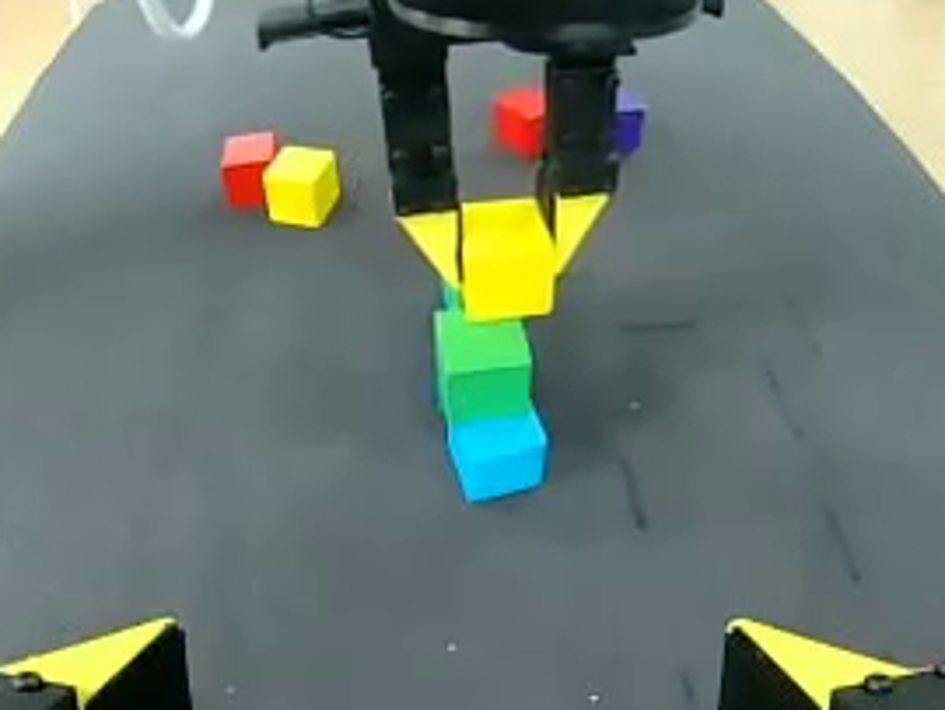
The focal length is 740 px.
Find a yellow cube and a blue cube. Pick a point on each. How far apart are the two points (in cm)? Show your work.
Yellow cube: at (509, 260), depth: about 24.7 cm
Blue cube: at (495, 452), depth: about 26.3 cm
Gap across the image: about 6.7 cm
Depth gap = 26.3 - 24.7 = 1.6 cm
Total distance = sqrt(gap across the image^2 + depth gap^2) = sqrt(6.7^2 + 1.6^2) = 6.9 cm
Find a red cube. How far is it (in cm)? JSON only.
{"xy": [253, 152], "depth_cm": 37.9}
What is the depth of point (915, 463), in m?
0.298
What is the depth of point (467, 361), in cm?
25.1
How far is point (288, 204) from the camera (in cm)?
37.6
